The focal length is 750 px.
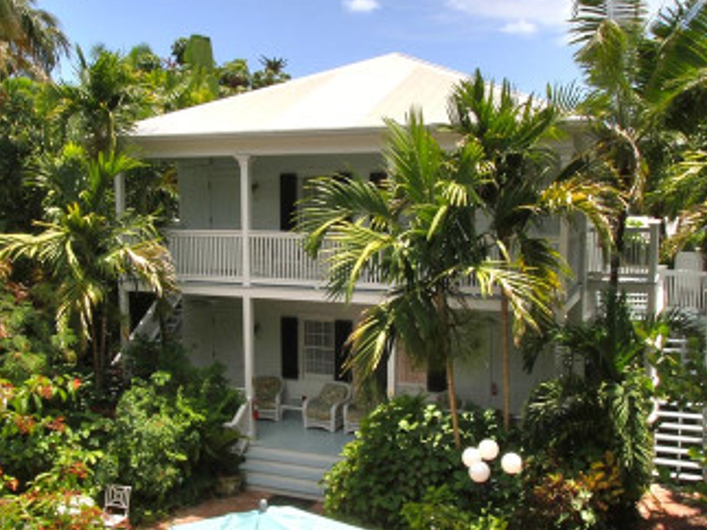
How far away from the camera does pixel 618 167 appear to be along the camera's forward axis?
10.7 meters

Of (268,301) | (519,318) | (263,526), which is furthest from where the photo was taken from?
(268,301)

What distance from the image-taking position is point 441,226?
9188mm

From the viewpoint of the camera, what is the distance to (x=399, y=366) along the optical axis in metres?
14.3

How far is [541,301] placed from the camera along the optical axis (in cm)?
910

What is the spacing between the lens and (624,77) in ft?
33.0

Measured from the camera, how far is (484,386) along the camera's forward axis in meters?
14.1

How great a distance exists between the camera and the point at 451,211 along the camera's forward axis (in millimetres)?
9218

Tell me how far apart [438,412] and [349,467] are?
1.47 m

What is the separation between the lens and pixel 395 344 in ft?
32.1

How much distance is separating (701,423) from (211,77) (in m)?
17.2

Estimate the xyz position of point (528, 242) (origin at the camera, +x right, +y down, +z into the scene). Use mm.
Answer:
(2276, -291, 9762)

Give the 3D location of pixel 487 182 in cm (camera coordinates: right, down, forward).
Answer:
(168, -102, 944)

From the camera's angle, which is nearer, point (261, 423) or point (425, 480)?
point (425, 480)

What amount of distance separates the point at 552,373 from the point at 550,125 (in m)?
5.56

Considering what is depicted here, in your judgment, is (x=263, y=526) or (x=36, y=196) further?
(x=36, y=196)

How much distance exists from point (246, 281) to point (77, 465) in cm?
934

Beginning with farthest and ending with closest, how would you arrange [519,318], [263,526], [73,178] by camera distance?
1. [73,178]
2. [519,318]
3. [263,526]

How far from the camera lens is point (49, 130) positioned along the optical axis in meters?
14.6

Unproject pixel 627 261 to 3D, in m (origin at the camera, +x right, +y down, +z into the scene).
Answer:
(6.43, -0.06, 17.70)

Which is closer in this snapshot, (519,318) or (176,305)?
(519,318)

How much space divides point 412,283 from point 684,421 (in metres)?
8.07

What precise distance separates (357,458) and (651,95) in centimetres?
625
